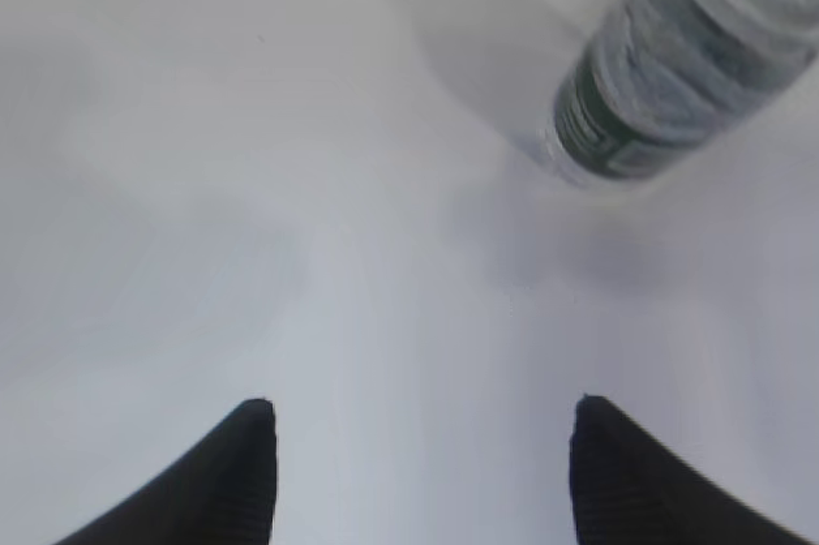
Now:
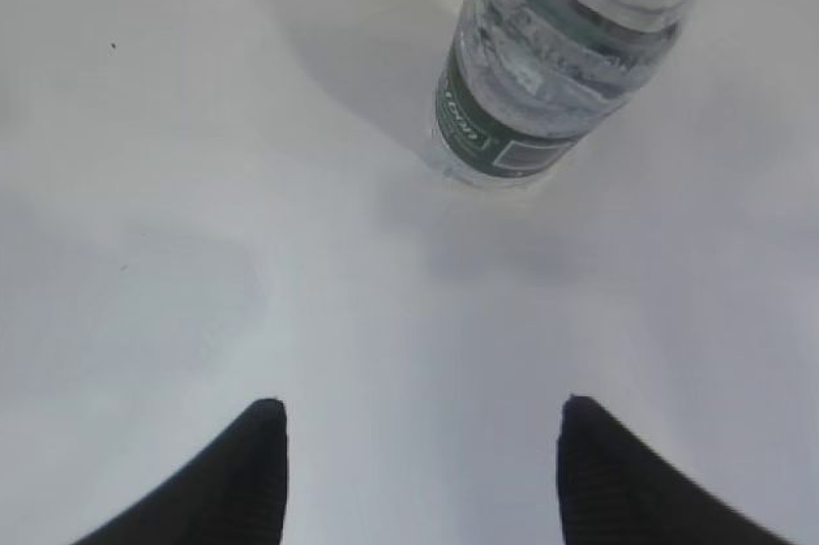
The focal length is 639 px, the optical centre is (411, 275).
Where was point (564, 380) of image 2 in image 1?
[648, 381]
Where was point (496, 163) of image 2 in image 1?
[609, 163]
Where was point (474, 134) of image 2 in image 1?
[593, 134]
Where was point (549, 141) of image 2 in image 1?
[668, 145]
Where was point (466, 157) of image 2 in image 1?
[579, 156]
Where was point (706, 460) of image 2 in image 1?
[782, 477]
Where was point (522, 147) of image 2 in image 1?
[640, 149]
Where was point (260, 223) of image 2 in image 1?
[376, 202]
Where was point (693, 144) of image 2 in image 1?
[801, 167]
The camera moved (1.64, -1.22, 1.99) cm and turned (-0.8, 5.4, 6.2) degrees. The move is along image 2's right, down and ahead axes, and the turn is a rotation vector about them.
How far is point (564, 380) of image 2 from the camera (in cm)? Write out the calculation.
Same point in image 1: (648, 381)
Lens distortion: small
Corrected for the turn = (648, 381) rotated by (0.8, -5.4, -6.2) degrees = (590, 347)
Shift in y = 347 - 380 = -33 px
Pixels from centre = 347 - 275 = 72 px
Depth = (focal length × move down - pixels from centre × move ahead) / shift = (639 × (-1.22) - 72 × 1.99) / (-33) = (-779.58 - 143.28) / (-33) = -922.86 / (-33) = 28.0 cm
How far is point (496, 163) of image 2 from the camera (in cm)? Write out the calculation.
Same point in image 1: (609, 163)
Lens distortion: small
Corrected for the turn = (609, 163) rotated by (0.8, -5.4, -6.2) degrees = (532, 139)
Shift in x = 532 - 496 = 36 px
Pixels from centre = 532 - 411 = 121 px
Depth = (focal length × move right - pixels from centre × move ahead) / shift = (639 × 1.64 - 121 × 1.99) / 36 = (1047.96 - 240.79) / 36 = 807.17 / 36 = 22.4 cm
